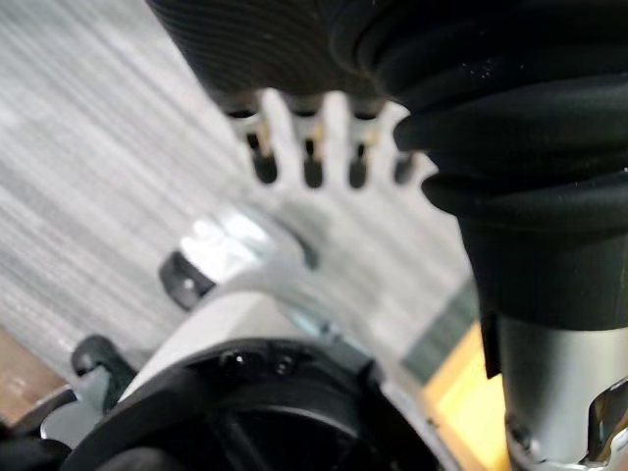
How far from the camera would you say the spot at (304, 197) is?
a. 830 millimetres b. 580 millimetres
b
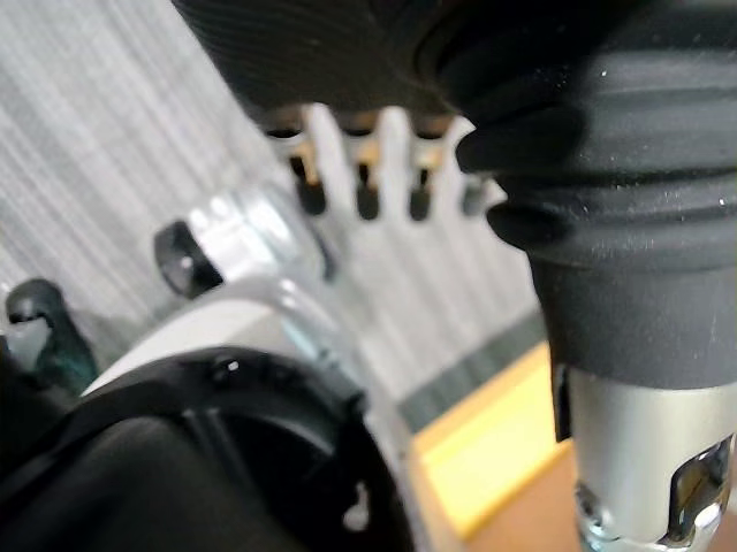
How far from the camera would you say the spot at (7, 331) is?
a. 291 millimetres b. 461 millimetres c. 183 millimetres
b
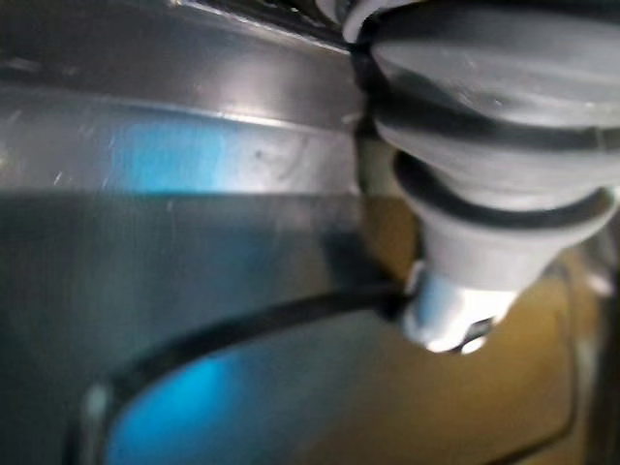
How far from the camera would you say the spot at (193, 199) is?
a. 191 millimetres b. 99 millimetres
b
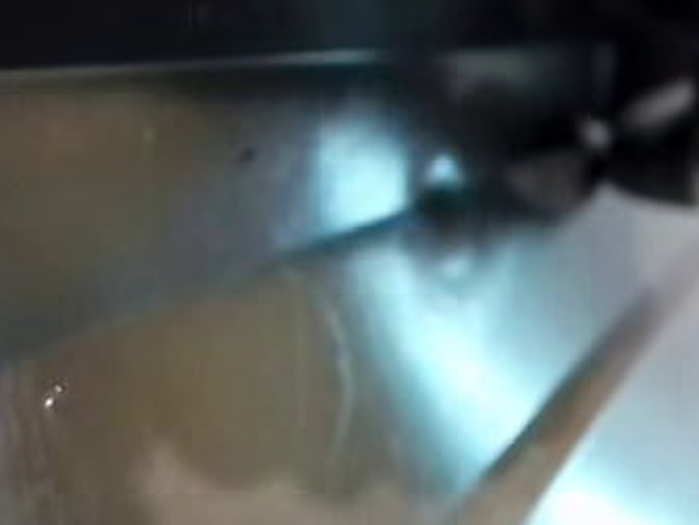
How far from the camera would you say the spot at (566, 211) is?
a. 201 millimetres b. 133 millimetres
a
